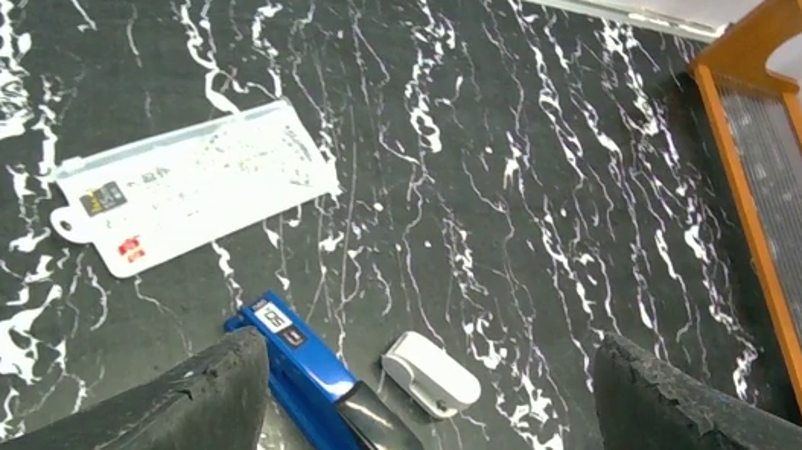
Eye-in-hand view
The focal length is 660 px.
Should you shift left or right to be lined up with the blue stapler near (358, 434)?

Left

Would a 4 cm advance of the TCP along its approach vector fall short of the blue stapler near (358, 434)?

Yes

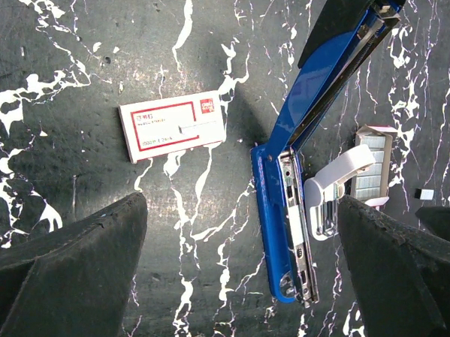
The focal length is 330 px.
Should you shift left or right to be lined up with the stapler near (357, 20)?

Right

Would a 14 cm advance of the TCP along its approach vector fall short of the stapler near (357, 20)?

No

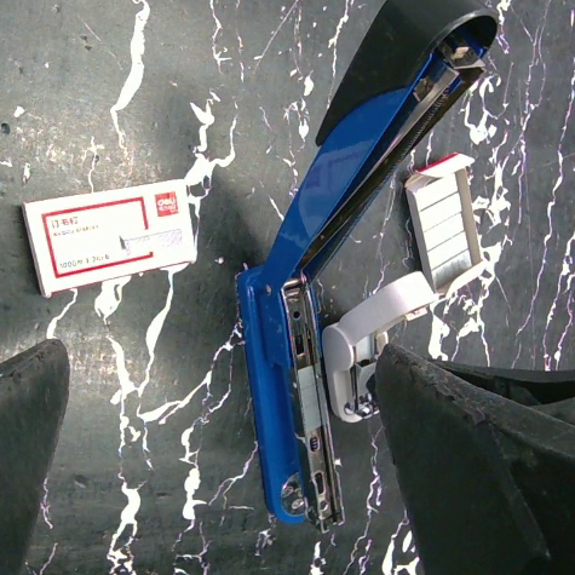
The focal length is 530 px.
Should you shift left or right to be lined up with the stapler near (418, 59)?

Right

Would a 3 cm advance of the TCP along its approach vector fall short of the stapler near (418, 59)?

Yes

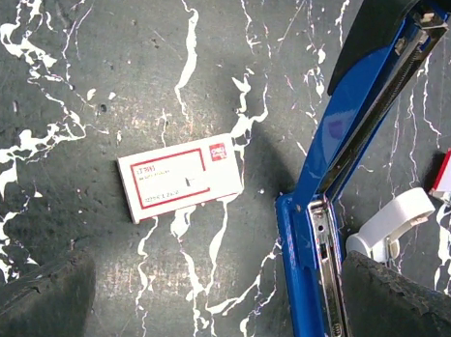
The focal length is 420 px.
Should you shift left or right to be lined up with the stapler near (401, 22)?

Right

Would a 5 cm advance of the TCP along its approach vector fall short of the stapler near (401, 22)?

Yes

